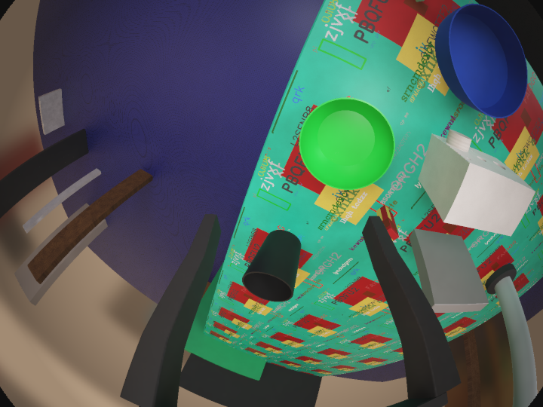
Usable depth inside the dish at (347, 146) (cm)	3.0 cm
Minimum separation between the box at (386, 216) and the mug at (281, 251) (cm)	12.8 cm
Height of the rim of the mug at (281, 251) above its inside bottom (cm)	8.7 cm
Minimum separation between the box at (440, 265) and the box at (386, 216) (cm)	4.9 cm
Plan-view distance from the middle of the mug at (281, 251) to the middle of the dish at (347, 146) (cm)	20.4 cm
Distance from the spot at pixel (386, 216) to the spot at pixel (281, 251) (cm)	15.2 cm
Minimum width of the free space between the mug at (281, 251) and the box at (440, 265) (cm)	17.2 cm
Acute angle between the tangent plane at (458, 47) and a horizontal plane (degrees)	0°
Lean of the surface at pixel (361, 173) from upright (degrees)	33°
